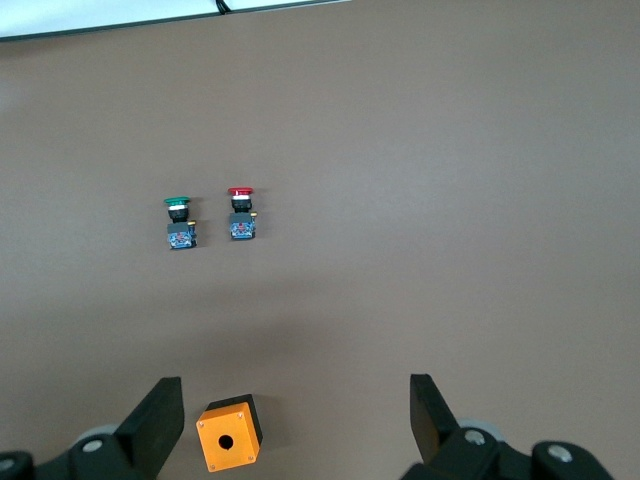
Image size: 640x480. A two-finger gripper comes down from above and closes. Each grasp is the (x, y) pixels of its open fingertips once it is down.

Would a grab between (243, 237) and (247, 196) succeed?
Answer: No

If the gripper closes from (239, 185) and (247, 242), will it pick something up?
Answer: Yes

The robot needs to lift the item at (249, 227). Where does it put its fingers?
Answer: [[226, 214], [264, 213]]

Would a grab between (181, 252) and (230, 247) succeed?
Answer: No

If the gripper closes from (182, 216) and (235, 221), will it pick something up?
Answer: No

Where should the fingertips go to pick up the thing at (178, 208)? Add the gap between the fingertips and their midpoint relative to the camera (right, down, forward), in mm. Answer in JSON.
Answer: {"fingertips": [[160, 229], [208, 222]], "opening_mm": 78, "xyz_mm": [-216, -25, 607]}

